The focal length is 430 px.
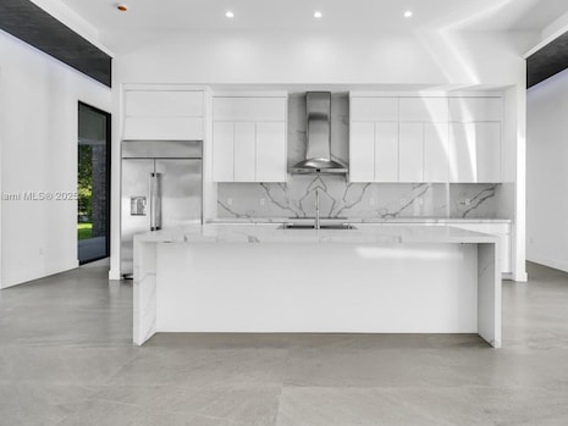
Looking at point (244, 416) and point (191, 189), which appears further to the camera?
point (191, 189)

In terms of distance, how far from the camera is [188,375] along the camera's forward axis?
8.64 feet

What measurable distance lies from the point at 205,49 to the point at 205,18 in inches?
17.0

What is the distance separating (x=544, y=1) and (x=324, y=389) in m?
4.63

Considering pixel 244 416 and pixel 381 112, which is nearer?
pixel 244 416

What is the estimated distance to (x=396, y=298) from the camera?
3.33 metres

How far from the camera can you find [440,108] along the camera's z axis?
225 inches

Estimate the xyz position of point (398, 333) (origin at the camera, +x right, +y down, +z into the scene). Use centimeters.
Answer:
(90, 94, 333)

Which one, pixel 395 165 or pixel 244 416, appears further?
pixel 395 165

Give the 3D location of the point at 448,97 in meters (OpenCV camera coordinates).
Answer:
(2.26, -1.59, 5.69)

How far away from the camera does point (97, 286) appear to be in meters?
5.33

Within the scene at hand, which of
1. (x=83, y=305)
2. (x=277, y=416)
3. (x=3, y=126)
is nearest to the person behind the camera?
(x=277, y=416)

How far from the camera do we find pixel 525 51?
17.2 ft

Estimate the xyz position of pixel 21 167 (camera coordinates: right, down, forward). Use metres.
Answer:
(-3.28, -0.57, 5.62)

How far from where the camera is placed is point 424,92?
18.6 ft

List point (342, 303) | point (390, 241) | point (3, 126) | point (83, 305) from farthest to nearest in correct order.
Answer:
point (3, 126)
point (83, 305)
point (342, 303)
point (390, 241)

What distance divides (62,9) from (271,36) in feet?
7.80

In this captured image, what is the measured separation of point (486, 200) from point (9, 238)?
629cm

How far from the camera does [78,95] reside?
6.81m

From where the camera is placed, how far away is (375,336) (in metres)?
3.29

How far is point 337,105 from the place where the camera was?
20.3 feet

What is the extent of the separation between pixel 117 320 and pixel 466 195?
190 inches

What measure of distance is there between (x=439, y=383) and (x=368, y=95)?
13.8 feet
